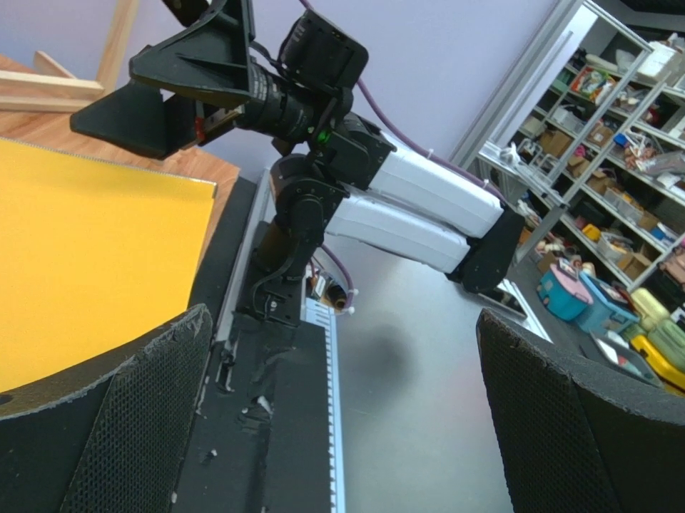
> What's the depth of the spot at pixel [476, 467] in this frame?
46.6 cm
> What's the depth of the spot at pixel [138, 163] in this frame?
61.7 cm
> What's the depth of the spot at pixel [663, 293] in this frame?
366.2 cm
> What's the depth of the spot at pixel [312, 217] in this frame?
48.7 cm
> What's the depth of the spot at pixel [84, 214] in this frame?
30.1 cm
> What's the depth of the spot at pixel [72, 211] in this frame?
30.2 cm
